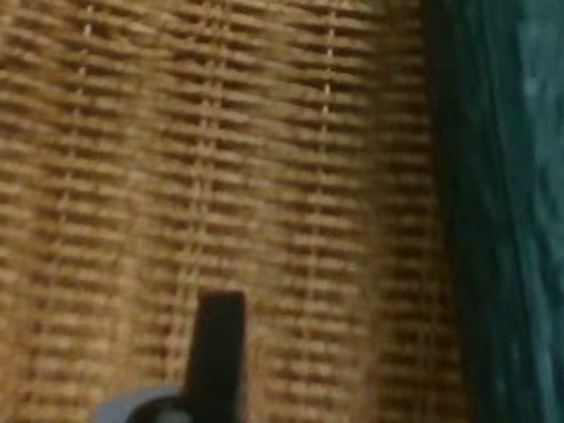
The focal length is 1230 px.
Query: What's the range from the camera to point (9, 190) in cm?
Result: 29.9
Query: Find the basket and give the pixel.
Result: (64, 131)
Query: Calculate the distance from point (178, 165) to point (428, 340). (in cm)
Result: 7.3
